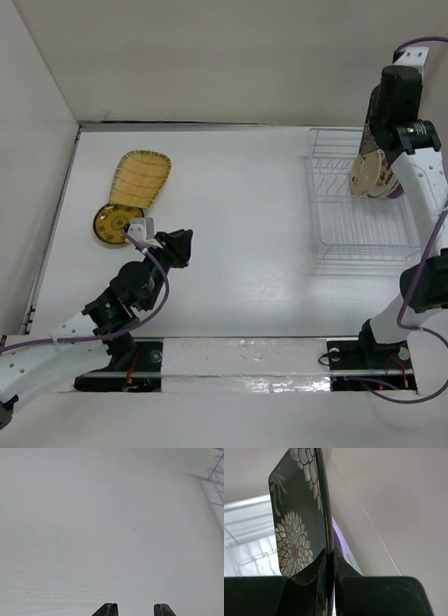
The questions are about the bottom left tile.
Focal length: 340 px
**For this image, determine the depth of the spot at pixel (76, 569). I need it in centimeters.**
roughly 40.2 cm

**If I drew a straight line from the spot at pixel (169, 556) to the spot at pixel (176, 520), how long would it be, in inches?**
roughly 3.3 in

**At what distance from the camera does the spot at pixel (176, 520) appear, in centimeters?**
roughly 54.3 cm

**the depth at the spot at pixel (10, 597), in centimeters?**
roughly 34.7 cm

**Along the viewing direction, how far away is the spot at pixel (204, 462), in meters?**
roughly 0.707 m

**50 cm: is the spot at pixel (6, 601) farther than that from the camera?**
no

